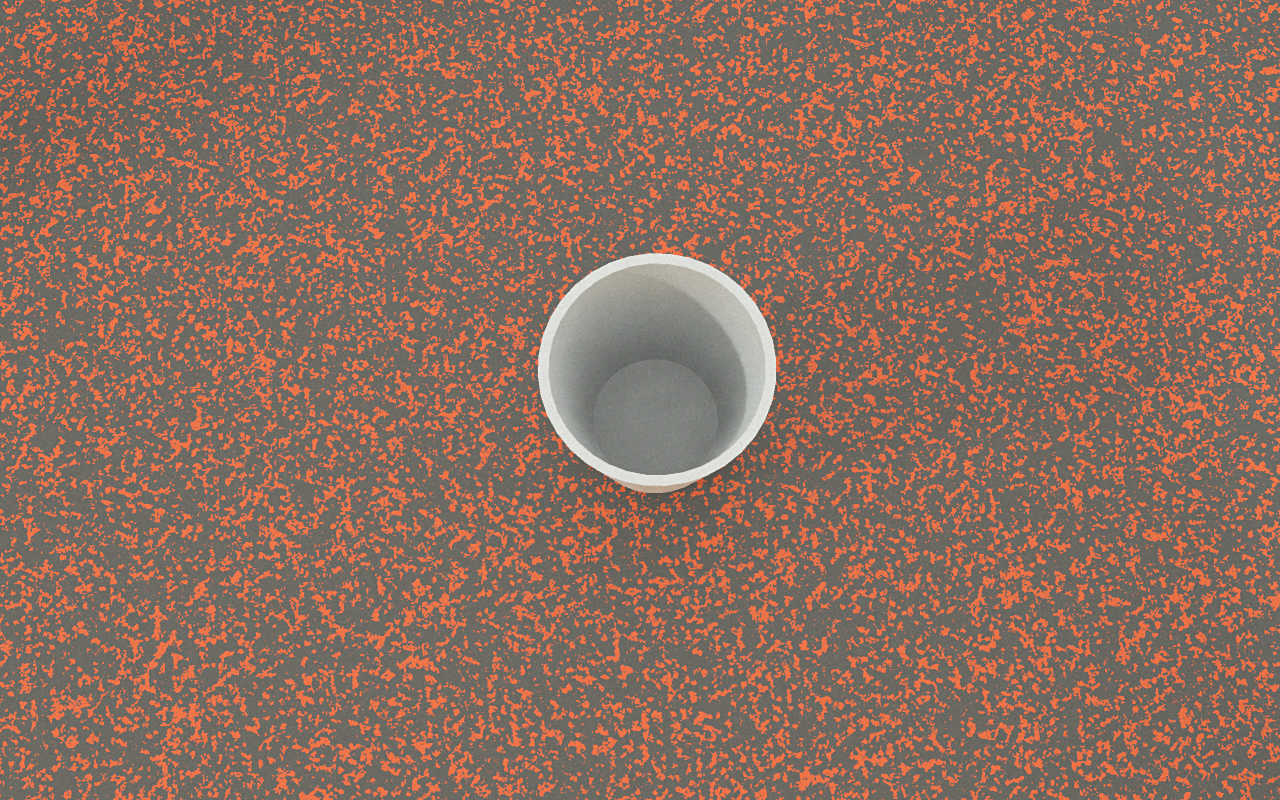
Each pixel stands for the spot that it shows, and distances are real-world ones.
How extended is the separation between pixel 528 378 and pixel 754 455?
0.259 ft

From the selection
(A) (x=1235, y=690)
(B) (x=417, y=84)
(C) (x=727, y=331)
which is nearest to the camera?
(C) (x=727, y=331)

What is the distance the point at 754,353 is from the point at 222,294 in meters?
0.191

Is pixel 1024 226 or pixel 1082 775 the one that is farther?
pixel 1024 226

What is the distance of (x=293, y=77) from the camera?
22.16 inches

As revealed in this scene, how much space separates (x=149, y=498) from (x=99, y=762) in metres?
0.085

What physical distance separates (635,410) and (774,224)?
8.0 centimetres

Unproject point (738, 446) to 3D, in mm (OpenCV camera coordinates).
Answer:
(27, 13, 454)

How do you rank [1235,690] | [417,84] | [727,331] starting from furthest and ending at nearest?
[417,84] → [1235,690] → [727,331]

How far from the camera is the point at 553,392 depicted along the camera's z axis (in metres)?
0.462

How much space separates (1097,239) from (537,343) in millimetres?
192

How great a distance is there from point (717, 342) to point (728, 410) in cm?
2.6

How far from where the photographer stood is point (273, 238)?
1.807 ft

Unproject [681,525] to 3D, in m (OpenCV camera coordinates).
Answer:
(0.014, 0.041, 0.531)

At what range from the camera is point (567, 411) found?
0.481 metres

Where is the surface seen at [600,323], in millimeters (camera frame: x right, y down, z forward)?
(-12, -23, 492)

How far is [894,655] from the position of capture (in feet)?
1.712

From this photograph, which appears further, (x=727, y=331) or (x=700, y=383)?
(x=700, y=383)

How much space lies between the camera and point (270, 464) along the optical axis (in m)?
0.535

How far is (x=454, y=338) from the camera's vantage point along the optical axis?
544 millimetres

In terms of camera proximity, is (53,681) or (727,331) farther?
(53,681)

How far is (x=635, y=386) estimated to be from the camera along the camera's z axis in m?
0.536

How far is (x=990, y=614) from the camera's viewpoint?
20.64 inches
